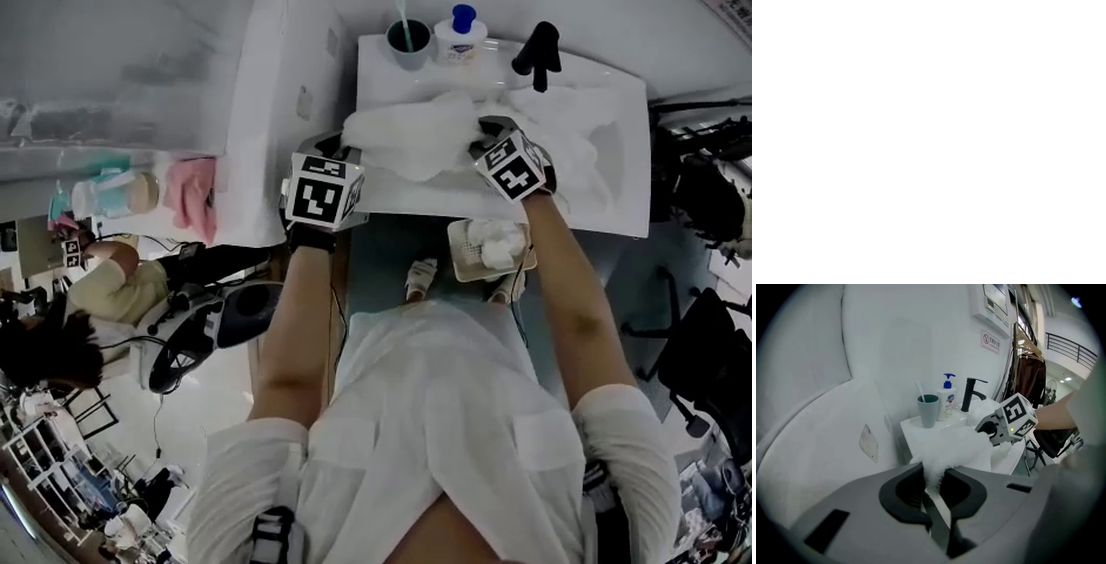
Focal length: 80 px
Input: What's the range from the camera to the point at x=985, y=406?
Output: ~46.0 centimeters
Input: Going by depth from the camera, is the point at x=985, y=370 the nearer one relative to the point at x=890, y=428? (yes/no)
Output: no
Input: Estimate how far from the lens the point at x=939, y=417 is.
Output: ~36.1 centimeters
Input: Estimate how far the point at x=939, y=417 lies from the point at x=956, y=398 in the physical scene.
Output: ~21.8 centimeters
Input: Depth to the point at x=872, y=465, please.
Output: ~10.9 centimeters
